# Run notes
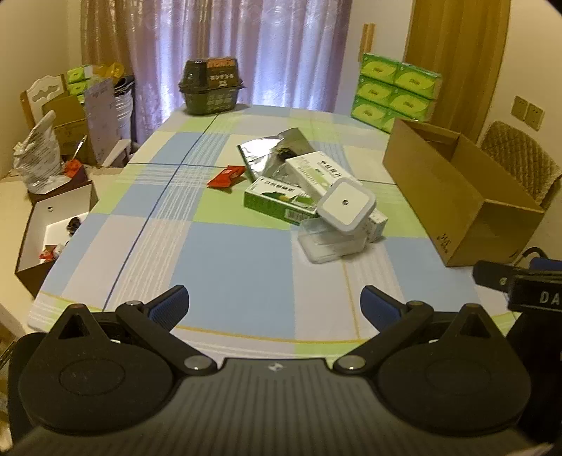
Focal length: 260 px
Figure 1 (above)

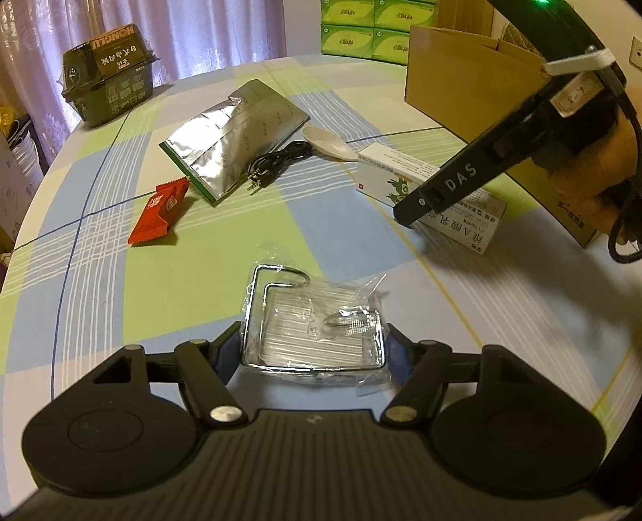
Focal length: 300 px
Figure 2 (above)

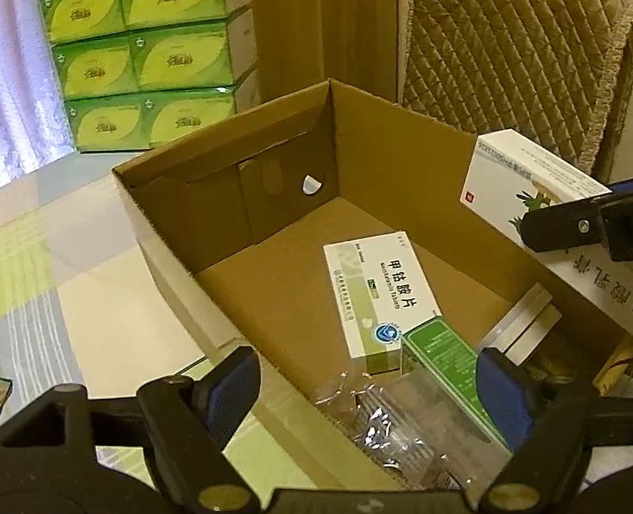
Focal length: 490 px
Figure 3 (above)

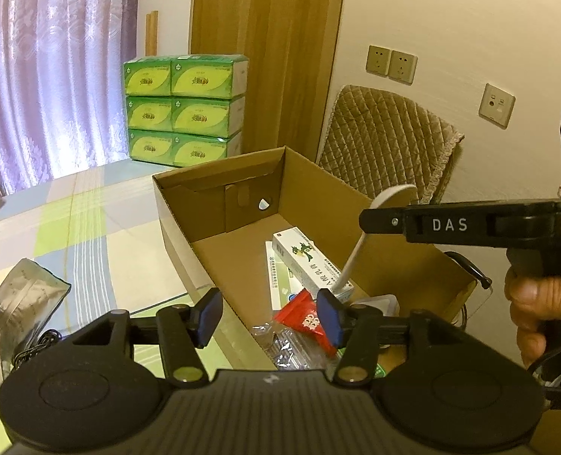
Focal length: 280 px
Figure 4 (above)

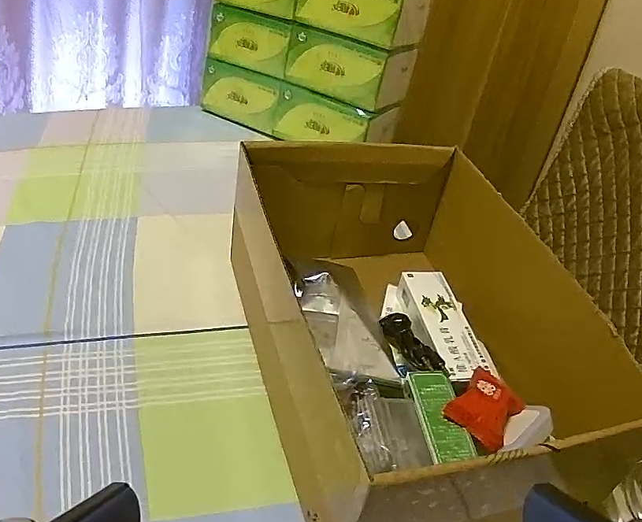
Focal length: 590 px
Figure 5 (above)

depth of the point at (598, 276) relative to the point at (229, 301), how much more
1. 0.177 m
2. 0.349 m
2

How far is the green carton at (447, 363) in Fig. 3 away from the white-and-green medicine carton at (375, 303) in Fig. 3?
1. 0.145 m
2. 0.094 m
2

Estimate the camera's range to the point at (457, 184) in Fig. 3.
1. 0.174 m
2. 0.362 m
2

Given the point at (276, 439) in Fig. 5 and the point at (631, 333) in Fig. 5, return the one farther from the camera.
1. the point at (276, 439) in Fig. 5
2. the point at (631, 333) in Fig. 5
2

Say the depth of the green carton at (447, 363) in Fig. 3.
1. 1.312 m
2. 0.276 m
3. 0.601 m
2

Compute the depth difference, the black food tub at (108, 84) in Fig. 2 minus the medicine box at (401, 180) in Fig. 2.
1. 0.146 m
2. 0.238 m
1

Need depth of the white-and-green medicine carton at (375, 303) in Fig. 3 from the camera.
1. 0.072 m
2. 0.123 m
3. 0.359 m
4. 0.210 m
3

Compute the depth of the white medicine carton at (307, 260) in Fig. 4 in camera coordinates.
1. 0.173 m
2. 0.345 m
2

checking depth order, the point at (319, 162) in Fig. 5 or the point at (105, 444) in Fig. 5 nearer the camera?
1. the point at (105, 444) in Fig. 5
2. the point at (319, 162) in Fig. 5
1

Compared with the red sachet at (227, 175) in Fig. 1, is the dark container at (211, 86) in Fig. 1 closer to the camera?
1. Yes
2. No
2

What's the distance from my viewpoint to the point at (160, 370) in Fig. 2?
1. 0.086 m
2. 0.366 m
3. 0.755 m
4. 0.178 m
1

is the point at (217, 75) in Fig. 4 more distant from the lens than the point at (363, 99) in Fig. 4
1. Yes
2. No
2

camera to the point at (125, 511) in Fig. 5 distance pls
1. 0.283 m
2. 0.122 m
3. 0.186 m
2

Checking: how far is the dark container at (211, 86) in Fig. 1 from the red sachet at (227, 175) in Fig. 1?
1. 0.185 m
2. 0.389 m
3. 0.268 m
2

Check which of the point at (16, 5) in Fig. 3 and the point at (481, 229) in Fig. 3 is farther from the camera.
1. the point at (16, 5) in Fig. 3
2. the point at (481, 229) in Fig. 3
1

